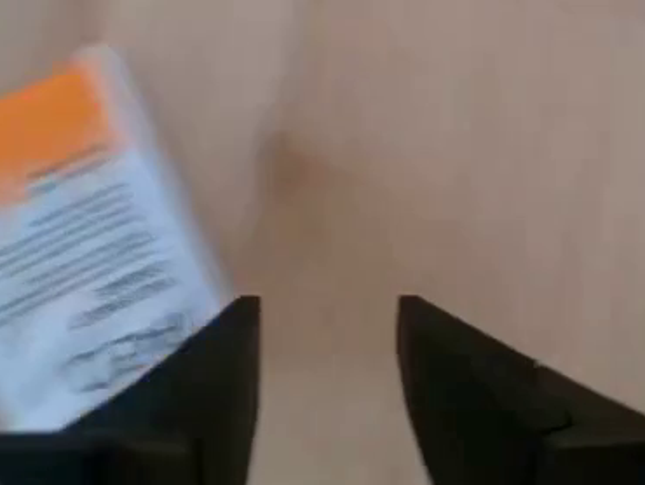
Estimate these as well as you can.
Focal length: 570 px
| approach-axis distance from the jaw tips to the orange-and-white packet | 3.7 cm |
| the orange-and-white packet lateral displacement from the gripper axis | Left 7.4 cm |
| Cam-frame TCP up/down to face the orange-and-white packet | Up |
